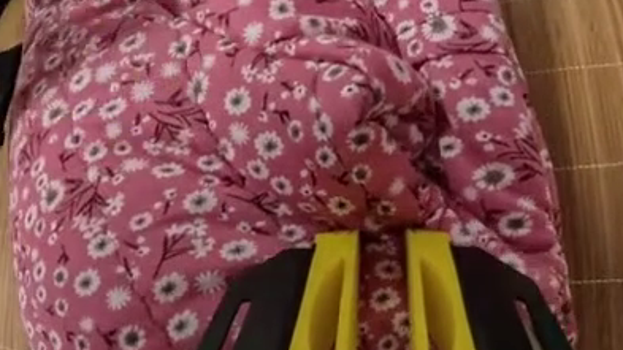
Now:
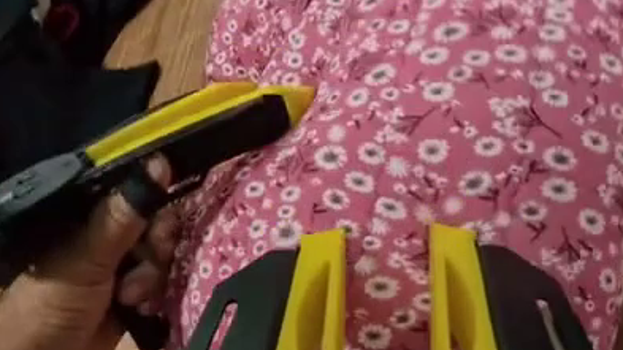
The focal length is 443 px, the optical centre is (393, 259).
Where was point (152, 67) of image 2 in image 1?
[21, 50]
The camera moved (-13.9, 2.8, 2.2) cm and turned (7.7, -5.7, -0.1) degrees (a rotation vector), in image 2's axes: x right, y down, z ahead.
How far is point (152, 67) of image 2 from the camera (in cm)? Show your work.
In image 1: (21, 50)
Lens distortion: too large to triangulate
Depth by eye ≈ 47.7 cm
